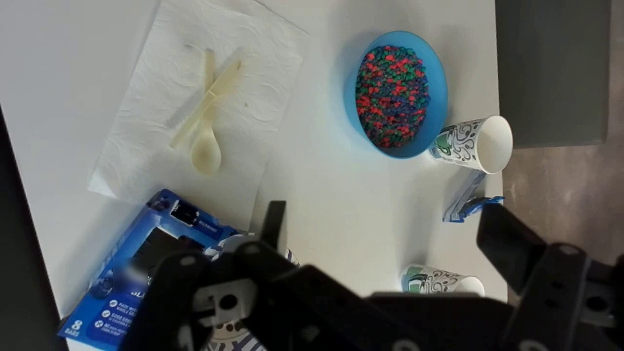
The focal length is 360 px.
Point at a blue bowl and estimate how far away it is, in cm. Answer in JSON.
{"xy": [403, 39], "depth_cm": 50.2}
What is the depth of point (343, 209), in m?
0.542
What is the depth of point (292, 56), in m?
0.479
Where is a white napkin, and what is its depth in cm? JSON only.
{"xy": [226, 26], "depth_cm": 43.3}
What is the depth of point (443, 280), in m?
0.549
